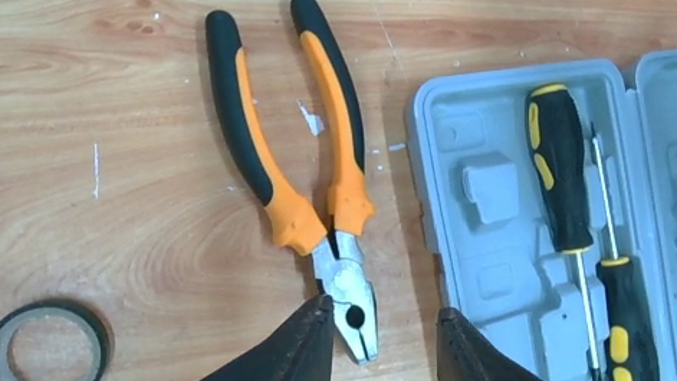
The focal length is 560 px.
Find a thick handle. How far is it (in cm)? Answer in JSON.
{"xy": [298, 227], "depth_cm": 23.4}
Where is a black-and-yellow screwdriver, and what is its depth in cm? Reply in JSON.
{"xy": [554, 122], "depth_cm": 27.0}
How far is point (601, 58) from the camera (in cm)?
28.3
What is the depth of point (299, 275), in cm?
25.6
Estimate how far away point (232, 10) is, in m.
0.243
